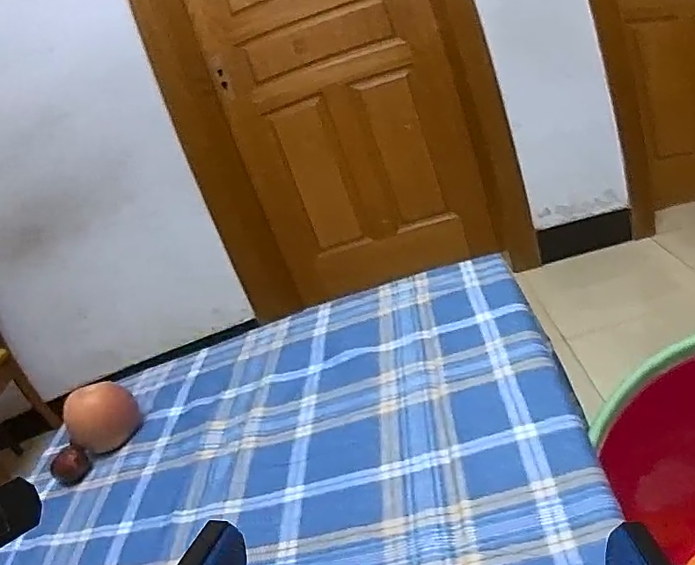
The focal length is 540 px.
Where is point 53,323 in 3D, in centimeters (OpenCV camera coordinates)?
(-115.1, 10.7, 189.5)

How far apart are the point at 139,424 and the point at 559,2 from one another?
1618 mm

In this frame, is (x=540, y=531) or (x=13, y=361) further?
(x=13, y=361)

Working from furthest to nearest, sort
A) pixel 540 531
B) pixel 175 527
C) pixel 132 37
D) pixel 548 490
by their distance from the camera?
pixel 132 37
pixel 175 527
pixel 548 490
pixel 540 531

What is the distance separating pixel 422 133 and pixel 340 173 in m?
0.318

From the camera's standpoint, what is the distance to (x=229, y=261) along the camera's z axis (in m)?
1.804

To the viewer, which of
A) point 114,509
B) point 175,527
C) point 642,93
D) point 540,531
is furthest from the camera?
point 642,93

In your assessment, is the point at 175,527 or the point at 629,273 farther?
the point at 629,273

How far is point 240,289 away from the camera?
1.845 metres

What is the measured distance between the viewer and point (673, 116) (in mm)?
1739

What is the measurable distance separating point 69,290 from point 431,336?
1.784 meters

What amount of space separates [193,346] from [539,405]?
1.755 metres

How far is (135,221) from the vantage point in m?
1.750

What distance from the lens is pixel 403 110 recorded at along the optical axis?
1.812 m

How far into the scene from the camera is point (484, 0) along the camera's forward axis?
1.455 meters

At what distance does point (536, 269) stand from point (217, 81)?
128.7cm

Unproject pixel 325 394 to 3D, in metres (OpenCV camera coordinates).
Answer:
(-0.019, 0.089, 0.427)

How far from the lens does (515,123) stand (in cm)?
160.2

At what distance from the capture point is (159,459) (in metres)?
0.434

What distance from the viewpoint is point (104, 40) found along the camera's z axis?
1.516m

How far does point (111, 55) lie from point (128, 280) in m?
0.779

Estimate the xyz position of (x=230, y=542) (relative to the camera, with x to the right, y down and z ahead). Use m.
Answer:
(-0.027, 0.054, 0.106)

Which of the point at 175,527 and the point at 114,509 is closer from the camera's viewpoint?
the point at 175,527
